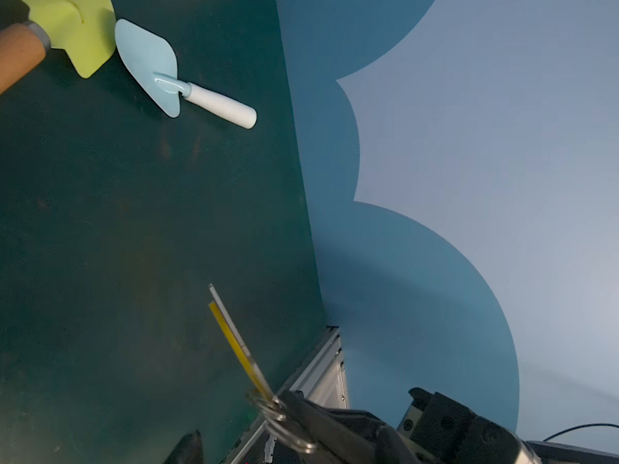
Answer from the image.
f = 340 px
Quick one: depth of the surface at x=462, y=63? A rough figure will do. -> 576 mm
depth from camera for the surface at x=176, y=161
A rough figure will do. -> 352 mm
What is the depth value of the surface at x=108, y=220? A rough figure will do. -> 275 mm
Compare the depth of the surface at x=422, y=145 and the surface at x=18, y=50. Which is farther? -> The surface at x=422, y=145
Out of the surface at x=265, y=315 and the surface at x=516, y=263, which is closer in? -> The surface at x=265, y=315
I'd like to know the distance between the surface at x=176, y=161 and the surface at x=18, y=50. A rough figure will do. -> 154 mm
